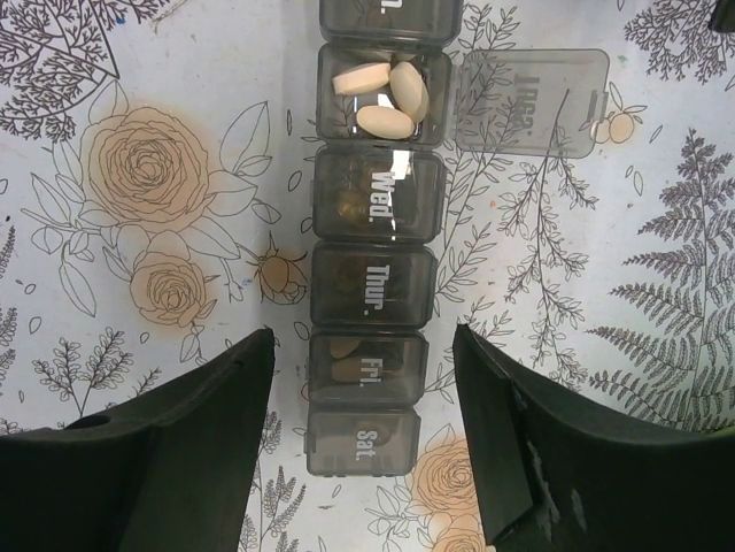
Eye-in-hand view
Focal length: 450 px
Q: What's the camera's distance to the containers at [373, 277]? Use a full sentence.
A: From where the picture was taken, the containers at [373, 277] is about 13.6 centimeters away.
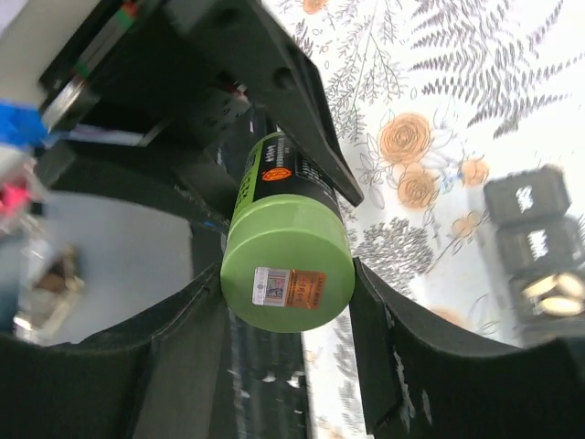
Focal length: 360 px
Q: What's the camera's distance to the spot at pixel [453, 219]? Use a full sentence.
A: From where the picture was taken, the spot at pixel [453, 219] is about 24.6 centimeters away.
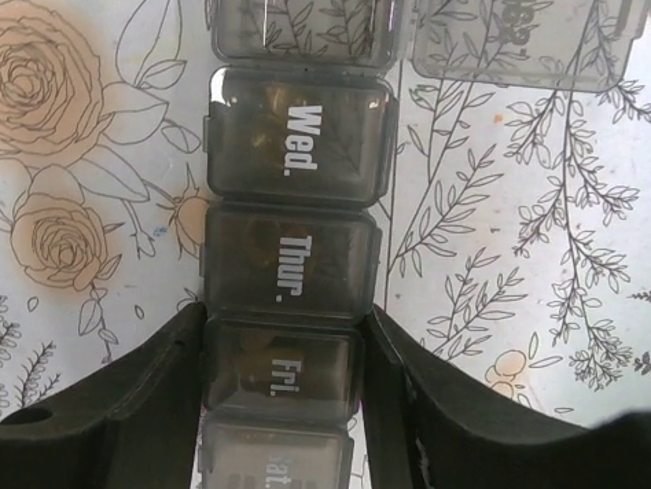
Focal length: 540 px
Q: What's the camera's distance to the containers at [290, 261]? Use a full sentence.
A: From where the picture was taken, the containers at [290, 261] is about 12.1 centimeters away.
